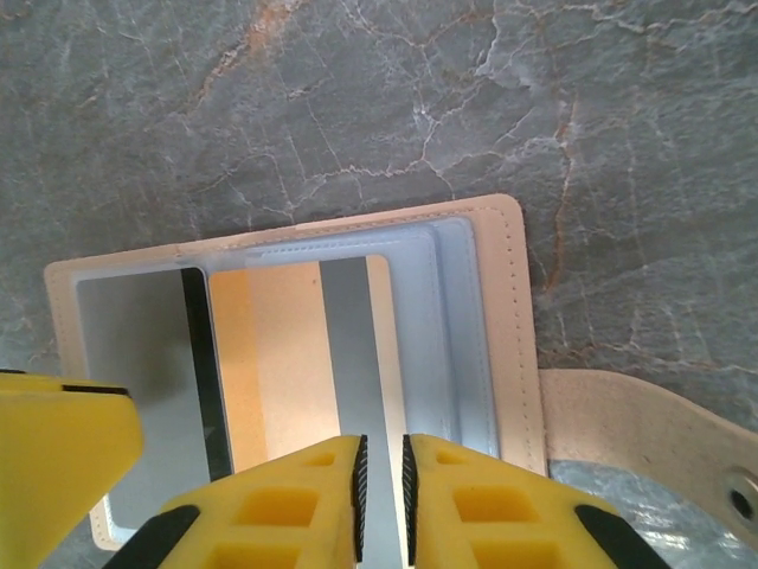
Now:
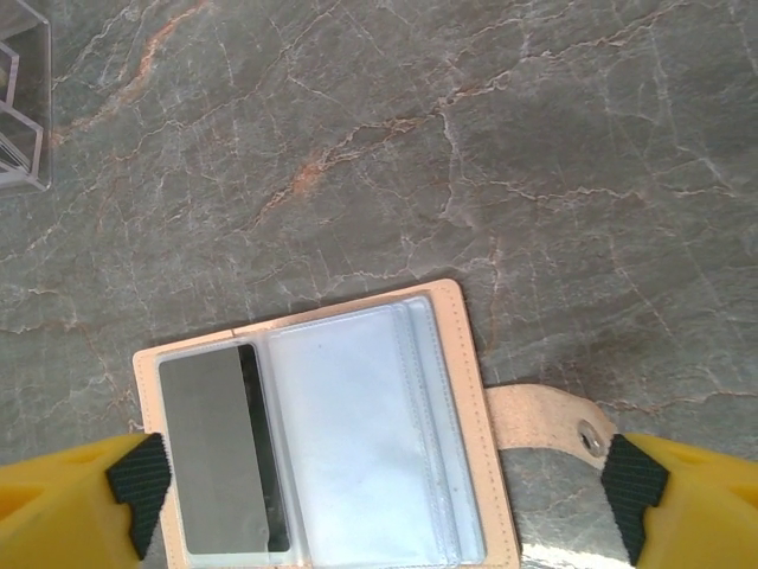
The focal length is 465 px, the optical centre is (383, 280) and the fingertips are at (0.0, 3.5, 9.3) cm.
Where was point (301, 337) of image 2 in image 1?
[271, 269]
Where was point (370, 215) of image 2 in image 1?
[365, 77]
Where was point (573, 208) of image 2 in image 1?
[714, 41]
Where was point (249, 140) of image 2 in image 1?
out of view
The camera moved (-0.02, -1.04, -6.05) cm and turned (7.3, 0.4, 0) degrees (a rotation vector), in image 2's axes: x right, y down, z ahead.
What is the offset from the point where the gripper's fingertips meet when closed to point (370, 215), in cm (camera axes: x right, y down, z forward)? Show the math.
In image 1: (365, 77)
Lens distortion: small
With the camera's turn undone = (365, 77) rotated by (-7.3, -0.4, 0) degrees = (363, 144)
Disparity in y = 144 - 215 = -71 px
Pixels from centre = 144 - 280 = -136 px
Depth = (focal length * move down - pixels from centre * move ahead) / disparity = (465 * (-1.04) - (-136) * (-6.05)) / (-71) = (-483.6 - 822.8) / (-71) = -1306.4 / (-71) = 18.4 cm
Right of the camera = (x - centre x) * depth / focal length = (370 - 383) * 18.4 / 465 = -0.5 cm
Down from the camera = (y - centre y) * depth / focal length = (215 - 280) * 18.4 / 465 = -2.6 cm
Offset = (right, down, depth) - fingertips = (-0.5, -2.6, 18.4) - (0.0, 3.5, 9.3) = (-0.5, -6.1, 9.1) cm
Between the fingers? no
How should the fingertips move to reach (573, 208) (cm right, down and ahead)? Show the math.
In image 1: (714, 41)
Lens distortion: small
With the camera's turn undone = (714, 41) rotated by (-7.3, -0.4, 0) degrees = (691, 113)
Disparity in x = 691 - 573 = 118 px
Pixels from centre = 691 - 383 = 308 px
Depth = (focal length * move right - pixels from centre * move ahead) / disparity = (465 * (-0.02) - 308 * (-6.05)) / 118 = (-9.3 - (-1863.4)) / 118 = 1854.1 / 118 = 15.7 cm
Right of the camera = (x - centre x) * depth / focal length = (573 - 383) * 15.7 / 465 = 6.4 cm
Down from the camera = (y - centre y) * depth / focal length = (208 - 280) * 15.7 / 465 = -2.4 cm
Offset = (right, down, depth) - fingertips = (6.4, -2.4, 15.7) - (0.0, 3.5, 9.3) = (6.4, -5.9, 6.4) cm
Between the fingers? no
